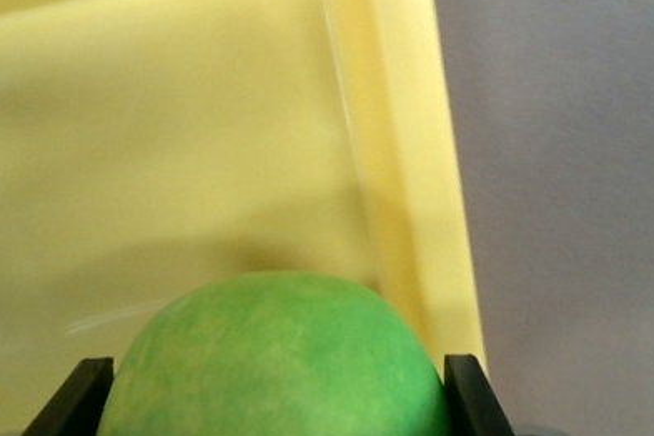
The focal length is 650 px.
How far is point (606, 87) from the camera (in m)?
0.188
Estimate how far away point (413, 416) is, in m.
0.123
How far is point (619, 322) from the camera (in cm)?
21.3
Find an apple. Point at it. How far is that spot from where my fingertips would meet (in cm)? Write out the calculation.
Where the fingertips would meet: at (279, 375), depth ≈ 16.4 cm
Apple: at (275, 405), depth ≈ 11.6 cm
Forward = object depth - fingertip depth = 11.6 - 16.4 = -4.8 cm
Right of the fingertips ≈ 0.2 cm
Down from the fingertips ≈ -1.2 cm
Straight-line distance = √(forward² + right² + down²) = √((-4.8)² + 0.2² + (-1.2)²) = 5.0 cm
